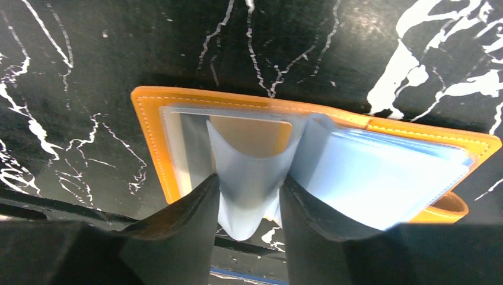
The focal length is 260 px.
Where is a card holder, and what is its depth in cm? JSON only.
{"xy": [381, 166], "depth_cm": 12.1}
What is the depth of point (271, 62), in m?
0.100
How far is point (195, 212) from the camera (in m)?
0.087
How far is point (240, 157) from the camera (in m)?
0.128
